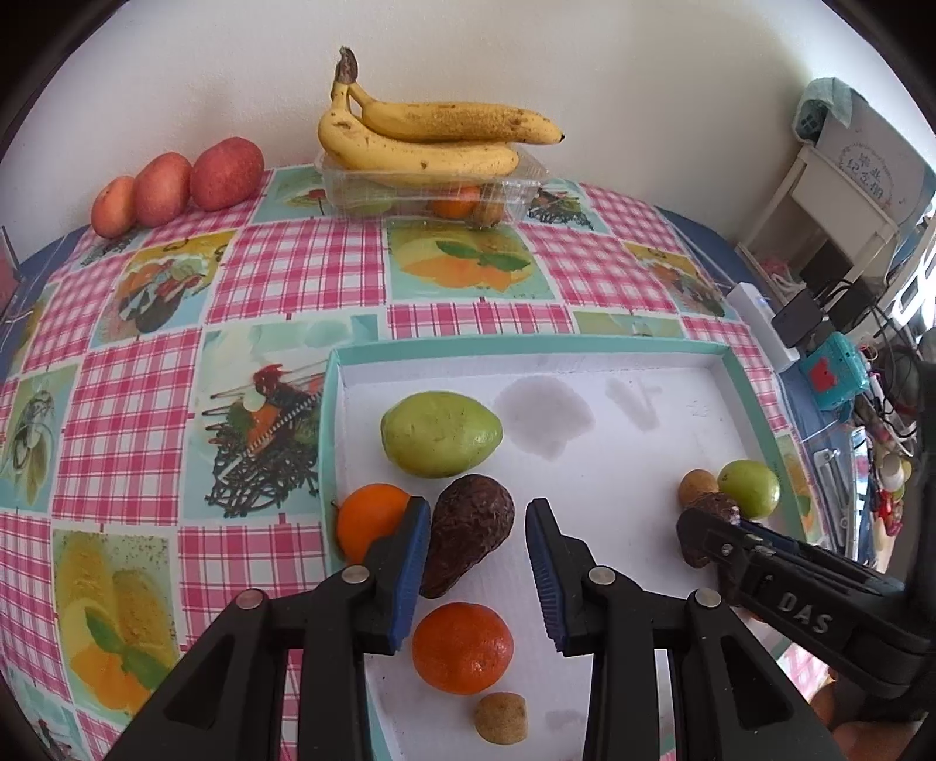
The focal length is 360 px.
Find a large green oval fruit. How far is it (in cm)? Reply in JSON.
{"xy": [439, 431], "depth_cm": 14.0}
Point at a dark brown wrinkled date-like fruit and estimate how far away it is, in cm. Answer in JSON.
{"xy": [468, 530], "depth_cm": 11.7}
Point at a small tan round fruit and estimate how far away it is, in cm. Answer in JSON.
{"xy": [500, 717], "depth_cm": 10.3}
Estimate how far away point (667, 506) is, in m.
0.184
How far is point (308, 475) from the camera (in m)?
0.156
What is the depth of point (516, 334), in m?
0.183
